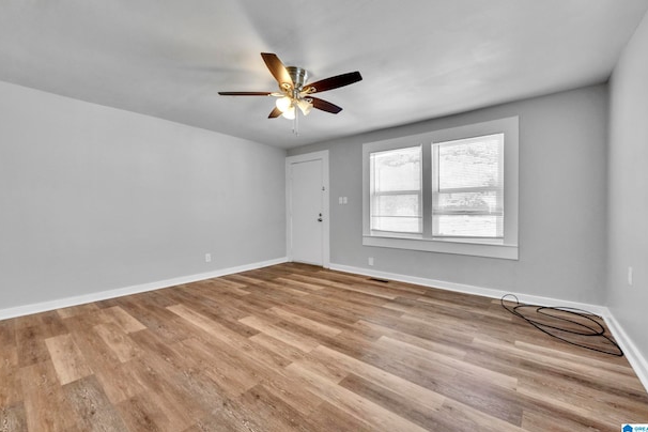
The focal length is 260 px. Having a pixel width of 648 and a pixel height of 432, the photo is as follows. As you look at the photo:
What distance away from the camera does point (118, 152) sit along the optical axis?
336 cm

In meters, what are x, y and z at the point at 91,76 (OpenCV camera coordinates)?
(-2.23, -1.34, 2.46)

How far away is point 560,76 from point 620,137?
2.47 feet

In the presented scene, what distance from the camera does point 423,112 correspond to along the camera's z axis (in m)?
3.45

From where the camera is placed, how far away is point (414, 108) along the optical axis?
331 cm

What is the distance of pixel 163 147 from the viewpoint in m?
3.76

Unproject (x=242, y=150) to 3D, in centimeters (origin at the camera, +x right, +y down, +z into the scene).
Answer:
(-149, -119, 472)

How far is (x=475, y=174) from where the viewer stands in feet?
11.2

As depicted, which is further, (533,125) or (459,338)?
(533,125)

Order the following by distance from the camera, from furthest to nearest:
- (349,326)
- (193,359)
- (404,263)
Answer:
(404,263) > (349,326) > (193,359)

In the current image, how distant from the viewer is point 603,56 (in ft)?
7.20

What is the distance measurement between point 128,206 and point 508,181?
479cm

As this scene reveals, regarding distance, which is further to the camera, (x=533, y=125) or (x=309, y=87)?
(x=533, y=125)

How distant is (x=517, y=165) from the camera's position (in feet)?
10.2

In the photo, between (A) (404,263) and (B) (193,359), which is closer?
(B) (193,359)

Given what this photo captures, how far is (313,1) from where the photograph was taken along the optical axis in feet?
5.16

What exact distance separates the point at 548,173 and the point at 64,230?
5490mm

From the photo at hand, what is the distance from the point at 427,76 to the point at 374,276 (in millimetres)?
2972

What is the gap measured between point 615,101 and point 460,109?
1.33m

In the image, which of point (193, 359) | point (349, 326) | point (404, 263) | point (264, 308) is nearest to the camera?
point (193, 359)

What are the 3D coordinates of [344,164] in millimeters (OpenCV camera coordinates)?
(360, -930, 4701)

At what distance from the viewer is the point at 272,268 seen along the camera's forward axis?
4.93 metres

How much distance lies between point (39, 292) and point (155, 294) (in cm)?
110
